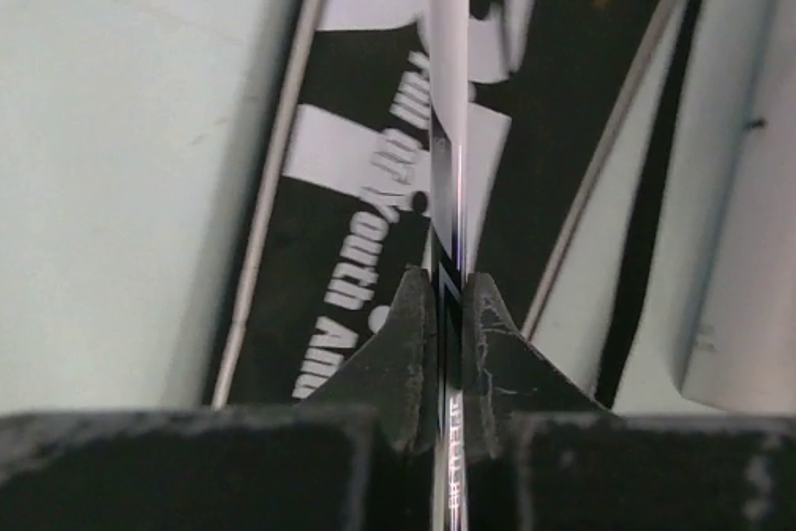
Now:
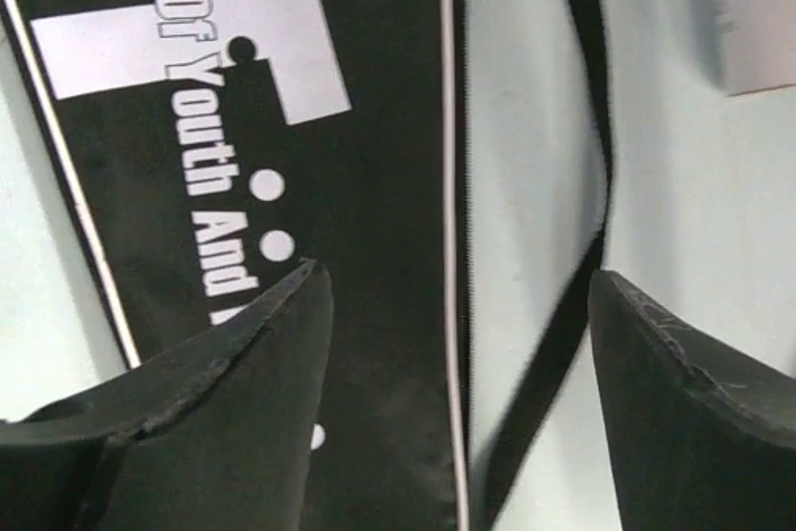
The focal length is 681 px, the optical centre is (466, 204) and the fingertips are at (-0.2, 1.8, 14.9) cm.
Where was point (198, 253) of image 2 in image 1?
[306, 353]
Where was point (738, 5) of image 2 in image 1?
[723, 337]
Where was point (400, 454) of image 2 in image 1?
out of view
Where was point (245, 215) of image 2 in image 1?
[356, 337]
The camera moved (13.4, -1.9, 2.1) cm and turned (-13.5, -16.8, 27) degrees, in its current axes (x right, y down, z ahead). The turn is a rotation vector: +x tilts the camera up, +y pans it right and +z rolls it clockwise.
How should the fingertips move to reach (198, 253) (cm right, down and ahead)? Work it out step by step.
In image 1: (306, 353)
Lens distortion: small
Without the rotation = (306, 353) rotated by (13.5, 16.8, -27) degrees = (549, 202)
Shift in x = 549 - 198 = 351 px
Pixels from centre = 549 - 466 = 83 px
Depth = (focal length * move right - pixels from centre * move ahead) / shift = (681 * 13.4 - 83 * 2.1) / 351 = (9125.4 - 174.3) / 351 = 8951.1 / 351 = 25.5 cm
Right of the camera = (x - centre x) * depth / focal length = (198 - 466) * 25.5 / 681 = -10.0 cm
Down from the camera = (y - centre y) * depth / focal length = (253 - 204) * 25.5 / 681 = 1.8 cm
Offset = (right, down, depth) - fingertips = (-10.0, 1.8, 25.5) - (-0.2, 1.8, 14.9) = (-9.8, 0.0, 10.6) cm
Is that point where the fingertips would close? no
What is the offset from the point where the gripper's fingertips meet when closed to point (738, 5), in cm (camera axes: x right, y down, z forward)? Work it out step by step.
In image 1: (723, 337)
Lens distortion: small
Without the rotation = (723, 337) rotated by (13.5, 16.8, -27) degrees = (983, -19)
Shift in x = 983 - 738 = 245 px
Pixels from centre = 983 - 466 = 517 px
Depth = (focal length * move right - pixels from centre * move ahead) / shift = (681 * 13.4 - 517 * 2.1) / 245 = (9125.4 - 1085.7) / 245 = 8039.7 / 245 = 32.8 cm
Right of the camera = (x - centre x) * depth / focal length = (738 - 466) * 32.8 / 681 = 13.1 cm
Down from the camera = (y - centre y) * depth / focal length = (5 - 204) * 32.8 / 681 = -9.6 cm
Offset = (right, down, depth) - fingertips = (13.1, -9.6, 32.8) - (-0.2, 1.8, 14.9) = (13.3, -11.4, 17.9) cm
Is that point where the fingertips would close? no
